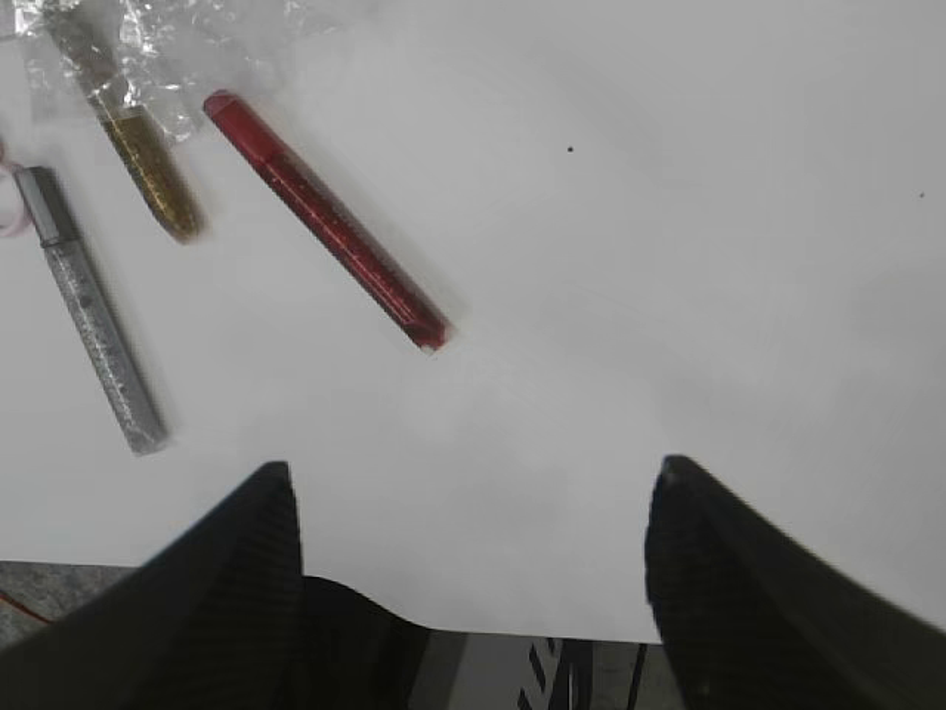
### Would denying that the red glue stick at x=327, y=221 is to the left of the silver glue stick at x=90, y=311 be a mistake?
no

### Between the silver glue stick at x=90, y=311 and the red glue stick at x=327, y=221, which would min() with key set to pixel x return, the silver glue stick at x=90, y=311 or the red glue stick at x=327, y=221?
the silver glue stick

